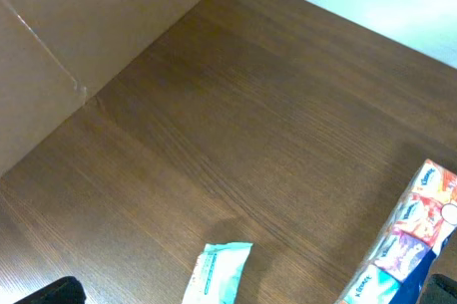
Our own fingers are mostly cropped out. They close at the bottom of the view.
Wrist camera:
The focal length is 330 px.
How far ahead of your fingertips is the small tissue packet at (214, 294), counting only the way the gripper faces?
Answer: roughly 8.5 inches
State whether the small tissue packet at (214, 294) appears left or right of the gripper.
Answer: left
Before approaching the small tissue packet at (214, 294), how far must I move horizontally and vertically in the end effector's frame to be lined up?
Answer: left 2.4 inches / down 8.7 inches
